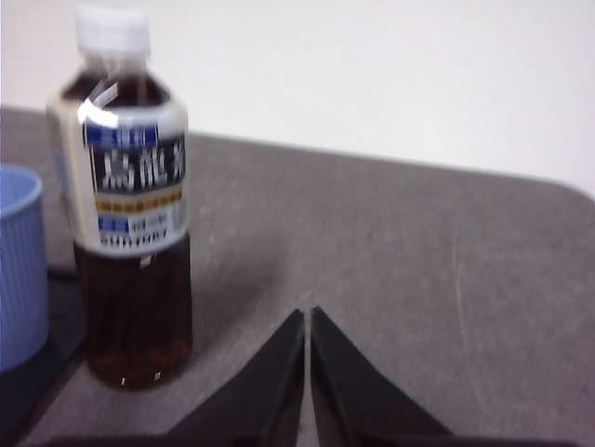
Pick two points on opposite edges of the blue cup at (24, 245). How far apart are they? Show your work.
Physical span ≈ 11.6 cm
Edges: (24, 168), (24, 360)
Span in the image = 360 - 168 = 192 px
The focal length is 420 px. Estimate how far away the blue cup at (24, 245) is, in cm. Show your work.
Distance = focal length · physical span / span in the image = 420 · 11.6 / 192 = 25.4 cm
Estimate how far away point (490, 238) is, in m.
0.495
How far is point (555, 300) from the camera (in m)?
0.398
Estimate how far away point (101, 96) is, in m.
0.183
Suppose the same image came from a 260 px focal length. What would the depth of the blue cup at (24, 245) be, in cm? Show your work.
Distance = focal length · physical span / span in the image = 260 · 11.6 / 192 = 15.7 cm
